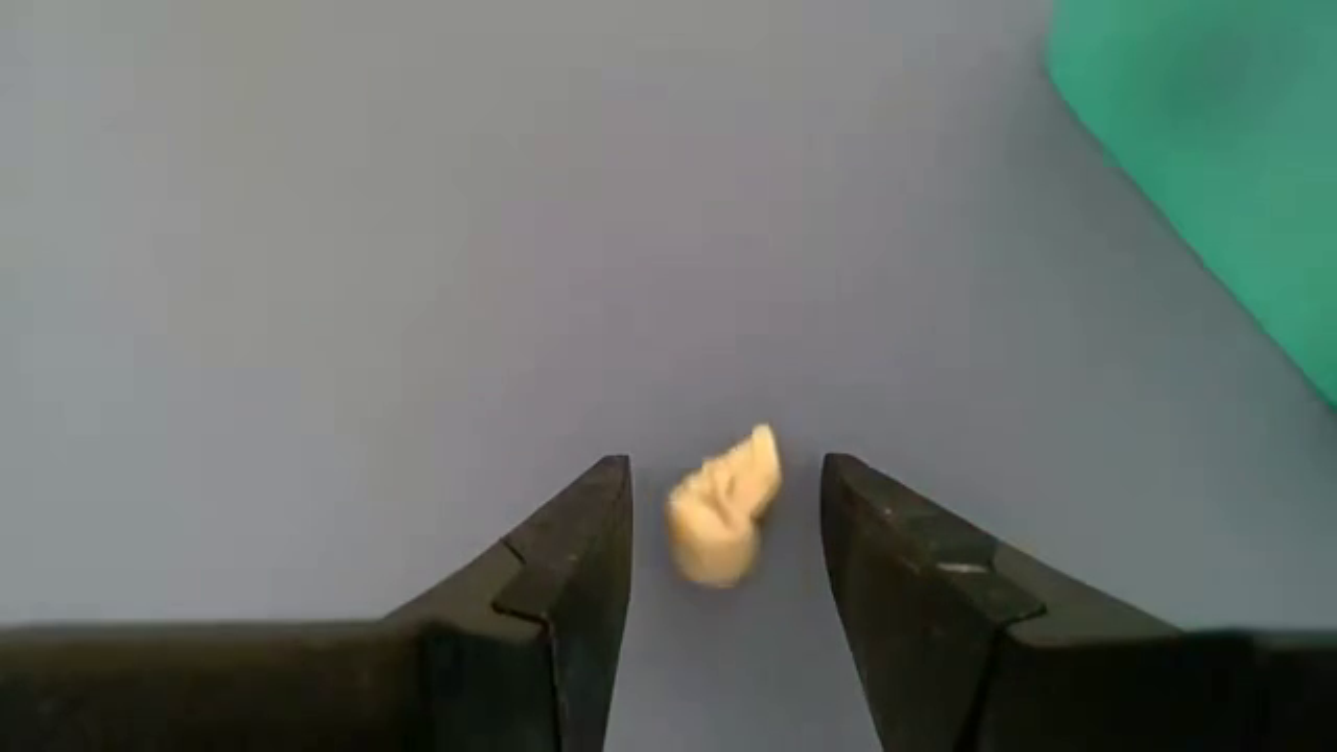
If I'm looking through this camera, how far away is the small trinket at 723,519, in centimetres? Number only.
10.6
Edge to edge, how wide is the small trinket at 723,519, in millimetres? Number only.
15
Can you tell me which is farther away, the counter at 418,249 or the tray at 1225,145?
counter
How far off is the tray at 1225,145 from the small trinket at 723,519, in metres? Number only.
0.093
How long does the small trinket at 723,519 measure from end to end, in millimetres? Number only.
23
